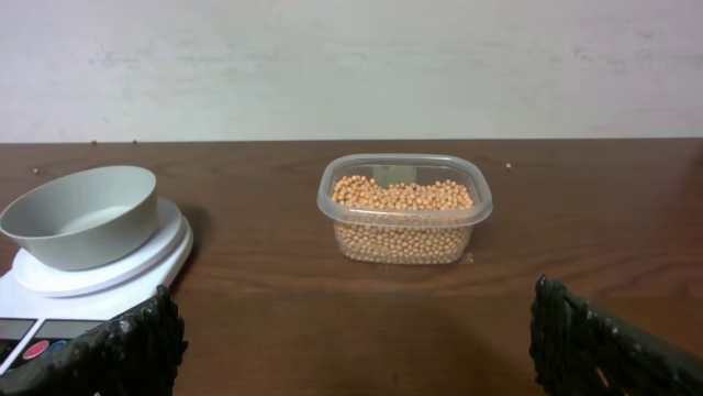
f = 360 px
Aligning the claw with the red button in the gripper's frame takes 0.232 meters to the left and 0.141 meters down.
The arm's lateral step to align the jaws with the scale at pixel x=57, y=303 is 0.243 meters to the left.
